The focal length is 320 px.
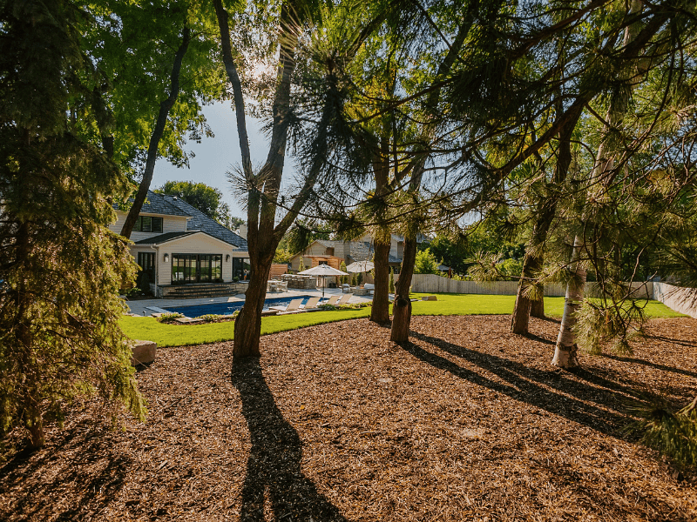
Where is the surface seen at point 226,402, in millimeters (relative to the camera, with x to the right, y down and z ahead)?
(-1650, 1931, 4503)

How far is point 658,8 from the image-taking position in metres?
1.80

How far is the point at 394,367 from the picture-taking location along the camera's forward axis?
19.1 ft

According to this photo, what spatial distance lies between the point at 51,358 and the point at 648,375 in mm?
8044

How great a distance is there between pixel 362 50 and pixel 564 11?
2.85 m

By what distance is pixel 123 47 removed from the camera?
7144mm

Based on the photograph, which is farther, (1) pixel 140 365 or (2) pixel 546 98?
(1) pixel 140 365

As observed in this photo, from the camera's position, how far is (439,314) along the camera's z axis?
38.7 ft

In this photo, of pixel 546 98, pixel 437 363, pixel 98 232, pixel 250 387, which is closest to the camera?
pixel 546 98

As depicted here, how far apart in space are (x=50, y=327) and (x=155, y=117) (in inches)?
302

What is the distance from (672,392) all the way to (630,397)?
1.88ft

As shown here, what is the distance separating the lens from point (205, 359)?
6.35 meters

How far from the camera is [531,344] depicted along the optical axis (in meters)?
7.28

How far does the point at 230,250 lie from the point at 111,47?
1637 cm

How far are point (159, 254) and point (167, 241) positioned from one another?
2.90 feet

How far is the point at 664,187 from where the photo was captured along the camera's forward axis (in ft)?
9.15

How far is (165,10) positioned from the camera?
696cm

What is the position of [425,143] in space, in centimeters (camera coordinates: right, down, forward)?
(70, -105, 286)

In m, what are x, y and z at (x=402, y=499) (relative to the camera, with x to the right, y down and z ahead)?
(0.45, 1.95, 2.61)

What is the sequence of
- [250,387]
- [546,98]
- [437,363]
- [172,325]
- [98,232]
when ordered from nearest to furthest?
[546,98] → [98,232] → [250,387] → [437,363] → [172,325]

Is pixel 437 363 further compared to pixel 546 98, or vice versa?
pixel 437 363

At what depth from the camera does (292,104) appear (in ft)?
7.47
